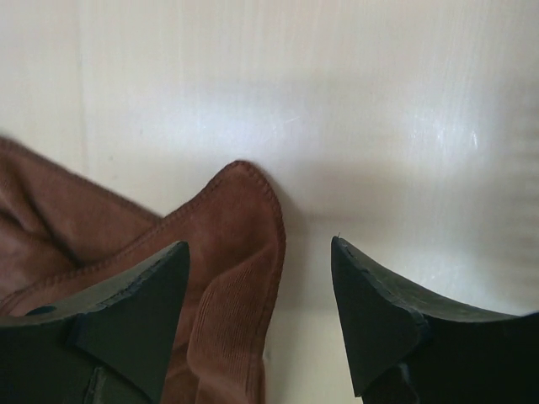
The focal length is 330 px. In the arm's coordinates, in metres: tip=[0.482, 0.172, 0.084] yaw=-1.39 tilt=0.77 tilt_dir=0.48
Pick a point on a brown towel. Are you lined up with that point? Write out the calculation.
Brown towel: at (70, 233)
Spot straight below the gripper: (284, 225)
Gap right in the picture ≈ -0.157 m
Gap up in the picture ≈ -0.013 m
Picture right, in the arm's axes = (cos(yaw), sin(yaw)) = (cos(-1.39), sin(-1.39)) = (0.180, -0.984)
Picture up, in the arm's axes = (-sin(yaw), cos(yaw)) = (0.984, 0.180)
Move = gap right × picture right + gap up × picture up = -0.157 × (0.180, -0.984) + (-0.013) × (0.984, 0.180) = (-0.041, 0.152) m
New position = tip + move = (0.482, 0.172) + (-0.041, 0.152) = (0.441, 0.324) m
Length of the move = √((-0.041)² + 0.152²) = 0.157 m
Lined up (within 0.02 m)? 0.157 ≥ 0.02, so no
